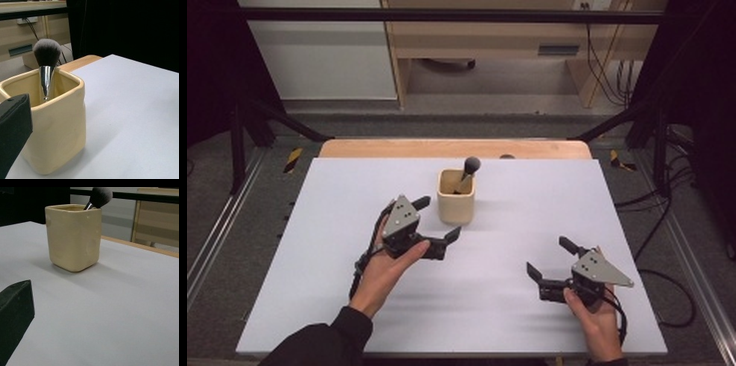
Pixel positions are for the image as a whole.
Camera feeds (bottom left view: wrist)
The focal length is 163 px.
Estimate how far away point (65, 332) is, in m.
0.185
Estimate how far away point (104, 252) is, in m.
0.401
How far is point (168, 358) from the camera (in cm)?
16.0
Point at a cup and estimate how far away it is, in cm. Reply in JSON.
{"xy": [72, 238], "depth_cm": 26.3}
